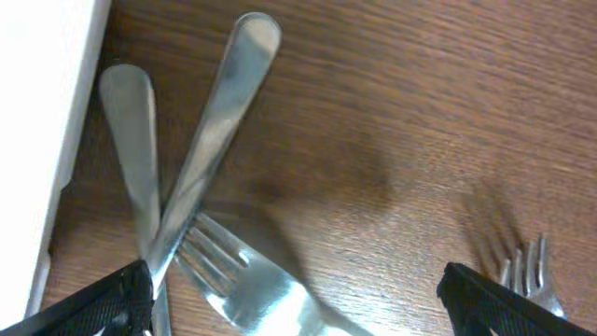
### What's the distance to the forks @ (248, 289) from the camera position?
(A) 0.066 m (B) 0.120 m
(B)

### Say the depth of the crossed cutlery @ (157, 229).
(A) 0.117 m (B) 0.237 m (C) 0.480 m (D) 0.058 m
(A)

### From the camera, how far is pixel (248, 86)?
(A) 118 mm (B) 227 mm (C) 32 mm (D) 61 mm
(A)

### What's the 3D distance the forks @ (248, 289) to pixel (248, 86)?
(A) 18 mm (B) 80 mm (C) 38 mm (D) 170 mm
(B)

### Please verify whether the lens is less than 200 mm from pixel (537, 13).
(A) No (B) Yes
(B)

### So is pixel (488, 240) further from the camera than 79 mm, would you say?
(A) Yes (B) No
(A)

